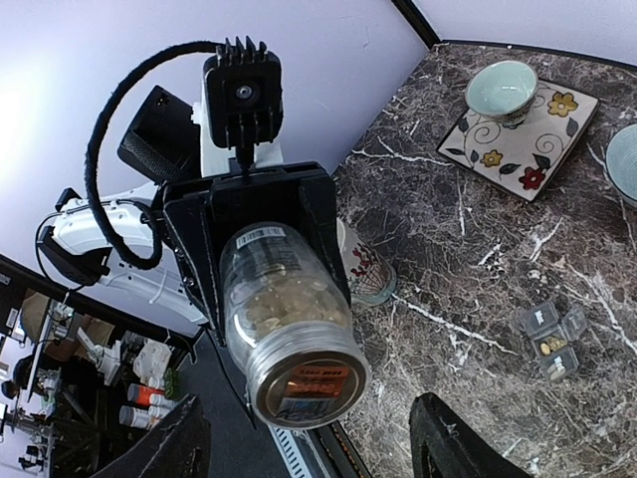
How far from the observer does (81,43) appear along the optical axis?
17.91 inches

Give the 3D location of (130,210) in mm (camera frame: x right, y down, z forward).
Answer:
(-186, -30, 323)

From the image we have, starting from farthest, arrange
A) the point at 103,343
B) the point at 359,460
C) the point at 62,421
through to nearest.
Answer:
the point at 62,421 → the point at 103,343 → the point at 359,460

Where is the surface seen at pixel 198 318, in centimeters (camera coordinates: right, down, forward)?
(-18.5, 13.1, 54.1)

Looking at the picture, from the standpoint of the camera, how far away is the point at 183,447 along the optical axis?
0.243 feet

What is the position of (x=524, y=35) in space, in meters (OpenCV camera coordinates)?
(0.414, -0.393, 0.485)

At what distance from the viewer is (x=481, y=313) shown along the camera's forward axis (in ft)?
1.247

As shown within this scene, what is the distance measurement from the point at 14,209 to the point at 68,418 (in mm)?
3328

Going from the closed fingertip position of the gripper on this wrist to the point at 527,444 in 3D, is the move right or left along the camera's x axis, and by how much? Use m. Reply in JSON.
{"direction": "right", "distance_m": 0.231}

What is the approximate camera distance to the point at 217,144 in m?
0.164

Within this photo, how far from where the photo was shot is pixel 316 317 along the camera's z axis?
0.354 feet

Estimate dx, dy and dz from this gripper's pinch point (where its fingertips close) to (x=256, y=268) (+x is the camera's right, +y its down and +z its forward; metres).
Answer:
(-0.021, -0.040, 0.041)

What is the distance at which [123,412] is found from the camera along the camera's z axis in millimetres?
705

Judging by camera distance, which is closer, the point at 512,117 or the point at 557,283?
the point at 557,283

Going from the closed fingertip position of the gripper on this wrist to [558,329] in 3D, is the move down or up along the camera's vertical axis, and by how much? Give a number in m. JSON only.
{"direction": "down", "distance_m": 0.045}

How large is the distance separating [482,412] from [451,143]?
1.327 ft

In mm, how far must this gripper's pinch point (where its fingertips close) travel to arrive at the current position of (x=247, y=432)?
575

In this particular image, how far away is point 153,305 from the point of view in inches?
30.37

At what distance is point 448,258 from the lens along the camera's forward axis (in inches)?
17.77

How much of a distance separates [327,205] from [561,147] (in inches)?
15.47

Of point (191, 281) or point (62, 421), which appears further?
point (62, 421)

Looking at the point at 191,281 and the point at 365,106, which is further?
the point at 365,106

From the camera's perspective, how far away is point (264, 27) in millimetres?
586

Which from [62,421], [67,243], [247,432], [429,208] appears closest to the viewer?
[67,243]

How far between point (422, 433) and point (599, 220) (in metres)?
0.392

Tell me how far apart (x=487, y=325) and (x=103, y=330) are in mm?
1534

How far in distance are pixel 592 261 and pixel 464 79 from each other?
438mm
